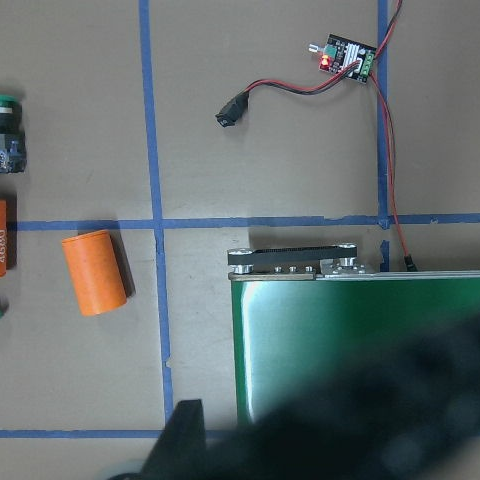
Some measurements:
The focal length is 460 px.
gripper tip distance to the orange cylinder at [94, 270] = 382mm
